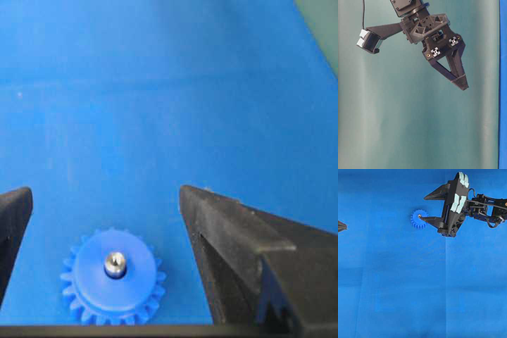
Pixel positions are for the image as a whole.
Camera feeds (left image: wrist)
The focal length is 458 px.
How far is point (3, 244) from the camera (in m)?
0.132
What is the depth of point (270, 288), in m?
0.086
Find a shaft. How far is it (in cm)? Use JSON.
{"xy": [114, 264], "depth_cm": 25.8}
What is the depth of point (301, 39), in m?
0.436
